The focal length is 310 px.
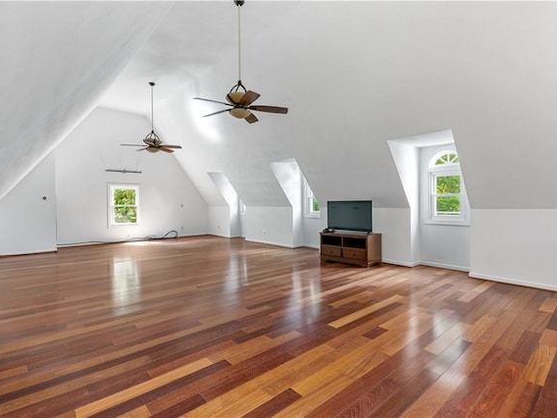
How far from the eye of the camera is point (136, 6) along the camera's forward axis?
2.04 m

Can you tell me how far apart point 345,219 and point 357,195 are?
555 mm

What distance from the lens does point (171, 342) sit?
8.96ft

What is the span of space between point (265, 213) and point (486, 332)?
678 cm

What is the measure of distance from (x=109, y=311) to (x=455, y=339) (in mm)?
3610

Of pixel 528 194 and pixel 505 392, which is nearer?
pixel 505 392

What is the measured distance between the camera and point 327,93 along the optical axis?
4.80m

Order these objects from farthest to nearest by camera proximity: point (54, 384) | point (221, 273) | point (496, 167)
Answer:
1. point (221, 273)
2. point (496, 167)
3. point (54, 384)

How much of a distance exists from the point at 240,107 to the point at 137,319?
273cm

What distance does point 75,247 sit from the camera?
8540mm

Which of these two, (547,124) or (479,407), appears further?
(547,124)

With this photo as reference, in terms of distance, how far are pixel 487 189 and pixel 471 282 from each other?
4.63 ft

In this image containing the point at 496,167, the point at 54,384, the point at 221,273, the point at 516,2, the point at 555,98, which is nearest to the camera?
the point at 54,384

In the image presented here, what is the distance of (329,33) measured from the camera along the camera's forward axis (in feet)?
12.8

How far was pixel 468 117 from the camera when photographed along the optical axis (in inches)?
158

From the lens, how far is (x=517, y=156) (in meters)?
4.05

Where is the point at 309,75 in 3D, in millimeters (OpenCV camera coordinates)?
(469, -2030, 4664)

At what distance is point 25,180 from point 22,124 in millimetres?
6486

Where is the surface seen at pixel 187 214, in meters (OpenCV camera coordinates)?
(-3.34, 0.20, 11.34)

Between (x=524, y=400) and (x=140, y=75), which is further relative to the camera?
(x=140, y=75)

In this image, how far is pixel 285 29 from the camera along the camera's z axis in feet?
13.6

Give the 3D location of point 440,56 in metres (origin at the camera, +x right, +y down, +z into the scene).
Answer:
(1.87, -1.75, 3.53)

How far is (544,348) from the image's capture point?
258cm
